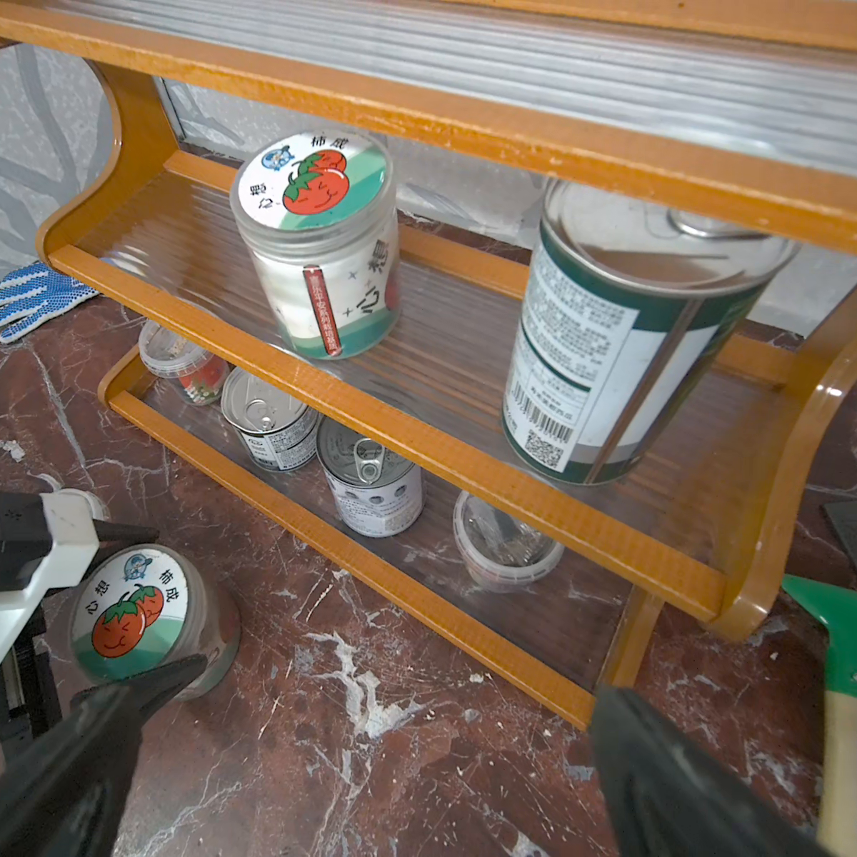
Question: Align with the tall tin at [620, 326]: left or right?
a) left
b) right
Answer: b

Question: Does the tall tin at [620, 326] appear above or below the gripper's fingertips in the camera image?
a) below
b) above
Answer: b

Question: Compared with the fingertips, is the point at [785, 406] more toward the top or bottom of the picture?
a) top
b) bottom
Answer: a

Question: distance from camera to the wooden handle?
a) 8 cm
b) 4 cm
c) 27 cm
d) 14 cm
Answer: c

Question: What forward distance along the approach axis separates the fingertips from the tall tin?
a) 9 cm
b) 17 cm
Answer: a

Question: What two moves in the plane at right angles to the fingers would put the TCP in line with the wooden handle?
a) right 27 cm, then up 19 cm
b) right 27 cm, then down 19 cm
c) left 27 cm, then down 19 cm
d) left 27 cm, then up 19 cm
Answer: b

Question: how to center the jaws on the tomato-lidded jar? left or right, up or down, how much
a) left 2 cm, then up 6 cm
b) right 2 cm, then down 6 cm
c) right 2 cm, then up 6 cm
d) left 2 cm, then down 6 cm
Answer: a

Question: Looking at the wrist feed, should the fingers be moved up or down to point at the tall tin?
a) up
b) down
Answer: a

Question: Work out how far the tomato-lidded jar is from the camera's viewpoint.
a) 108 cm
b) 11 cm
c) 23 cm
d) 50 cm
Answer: c

